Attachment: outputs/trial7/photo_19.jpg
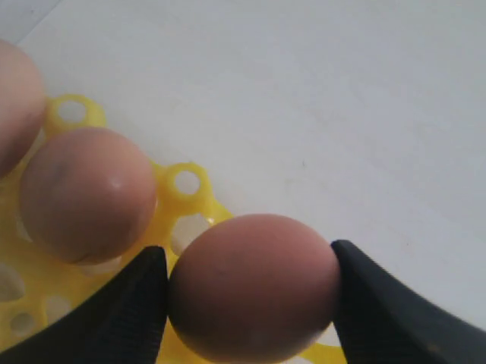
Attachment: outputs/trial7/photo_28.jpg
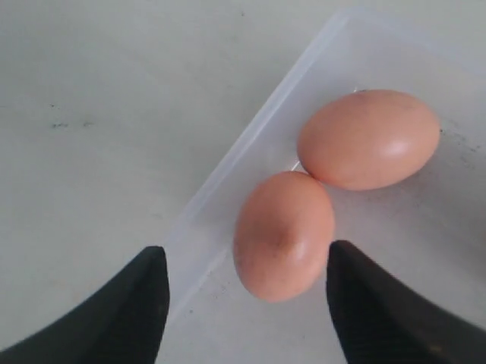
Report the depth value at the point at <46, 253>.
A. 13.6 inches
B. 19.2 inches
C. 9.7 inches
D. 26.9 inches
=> C
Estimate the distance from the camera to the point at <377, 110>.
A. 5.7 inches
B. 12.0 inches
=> A
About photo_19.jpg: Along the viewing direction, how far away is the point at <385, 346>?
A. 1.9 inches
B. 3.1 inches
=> B
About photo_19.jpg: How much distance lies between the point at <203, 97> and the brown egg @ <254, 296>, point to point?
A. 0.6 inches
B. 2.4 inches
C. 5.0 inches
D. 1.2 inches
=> C
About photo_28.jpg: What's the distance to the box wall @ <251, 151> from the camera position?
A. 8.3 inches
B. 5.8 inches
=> A
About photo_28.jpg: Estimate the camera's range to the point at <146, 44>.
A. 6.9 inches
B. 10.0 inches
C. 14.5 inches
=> B
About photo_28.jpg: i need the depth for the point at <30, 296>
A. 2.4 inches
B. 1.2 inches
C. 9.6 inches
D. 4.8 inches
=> C
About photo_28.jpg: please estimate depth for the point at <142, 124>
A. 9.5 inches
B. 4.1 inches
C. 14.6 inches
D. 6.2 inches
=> A
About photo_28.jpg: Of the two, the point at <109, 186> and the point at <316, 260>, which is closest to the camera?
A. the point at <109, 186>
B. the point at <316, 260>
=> B
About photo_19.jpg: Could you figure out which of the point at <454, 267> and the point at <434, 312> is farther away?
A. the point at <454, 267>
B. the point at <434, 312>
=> A
